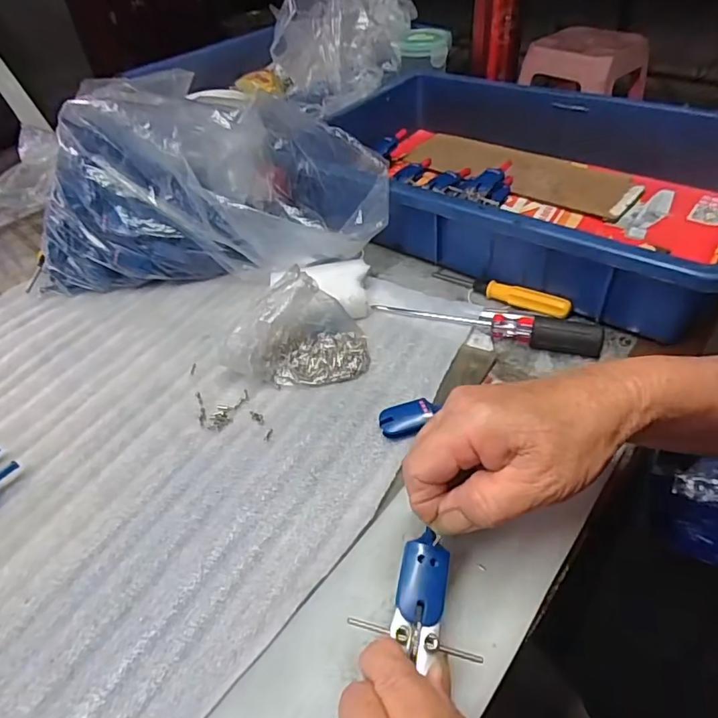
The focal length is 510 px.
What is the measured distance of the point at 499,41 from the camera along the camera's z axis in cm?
60.8

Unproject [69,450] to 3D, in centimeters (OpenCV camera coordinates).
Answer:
(-19.9, 6.3, 35.2)

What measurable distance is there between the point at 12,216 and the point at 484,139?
59.2cm

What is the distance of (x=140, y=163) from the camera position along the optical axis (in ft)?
1.424

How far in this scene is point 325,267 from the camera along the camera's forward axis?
1.472 feet

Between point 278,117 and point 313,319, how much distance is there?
0.201 metres

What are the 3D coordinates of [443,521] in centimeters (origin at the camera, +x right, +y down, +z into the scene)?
(3.8, 7.3, 23.1)

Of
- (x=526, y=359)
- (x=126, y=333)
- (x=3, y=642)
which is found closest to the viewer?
(x=3, y=642)

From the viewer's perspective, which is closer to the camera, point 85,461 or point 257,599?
point 257,599

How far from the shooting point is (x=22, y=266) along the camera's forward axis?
0.535 meters

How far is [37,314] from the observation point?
1.525 feet

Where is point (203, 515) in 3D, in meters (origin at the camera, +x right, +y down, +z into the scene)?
(-0.093, 0.094, 0.308)

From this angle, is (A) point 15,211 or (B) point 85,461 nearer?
(B) point 85,461

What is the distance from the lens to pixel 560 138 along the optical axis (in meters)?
0.596

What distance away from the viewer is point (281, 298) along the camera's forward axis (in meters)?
0.356

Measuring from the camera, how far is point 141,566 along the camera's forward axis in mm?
288

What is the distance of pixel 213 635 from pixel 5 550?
0.144 m

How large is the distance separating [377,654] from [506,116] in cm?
61.2

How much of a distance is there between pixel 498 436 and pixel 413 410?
0.131 m

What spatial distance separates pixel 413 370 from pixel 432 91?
1.447 ft

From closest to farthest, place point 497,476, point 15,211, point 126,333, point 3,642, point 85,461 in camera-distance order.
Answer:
point 497,476 < point 3,642 < point 85,461 < point 126,333 < point 15,211

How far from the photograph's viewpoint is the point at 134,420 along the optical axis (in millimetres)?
366

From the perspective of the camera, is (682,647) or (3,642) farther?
(682,647)
